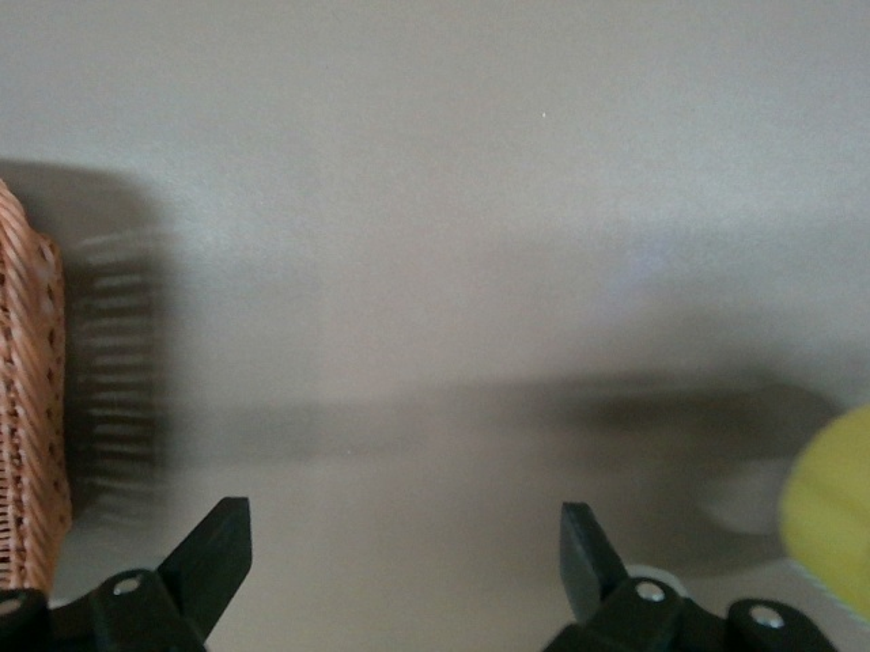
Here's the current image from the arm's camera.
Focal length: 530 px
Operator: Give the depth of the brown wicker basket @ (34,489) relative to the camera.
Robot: ~230 mm
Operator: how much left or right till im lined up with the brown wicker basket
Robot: Left: 168 mm
